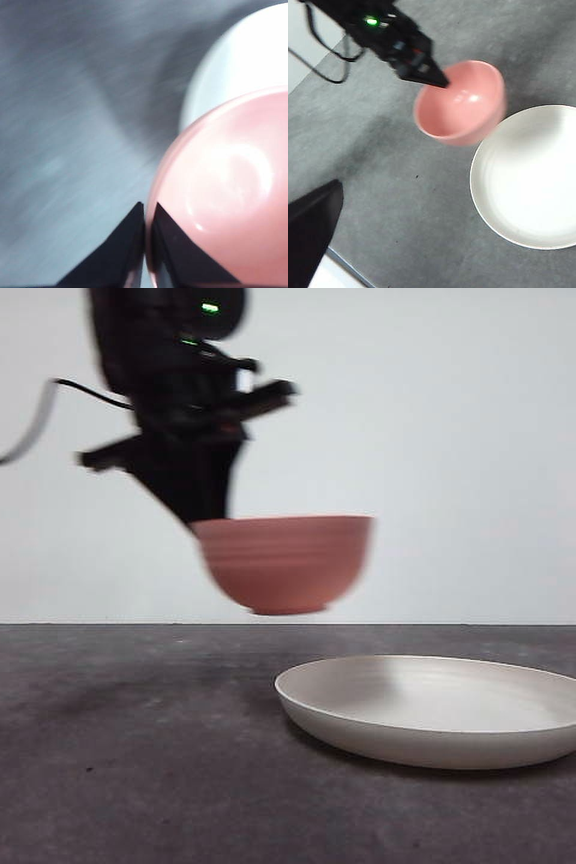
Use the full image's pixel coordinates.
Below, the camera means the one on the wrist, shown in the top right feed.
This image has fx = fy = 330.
Measured left/right from the fingertips, the white plate at pixel x=551, y=177 sits 11 centimetres to the right.
The picture puts the white plate at pixel x=551, y=177 at a depth of 44 centimetres.
The distance separating the red bowl at pixel x=460, y=112 from the fingertips is 38 centimetres.
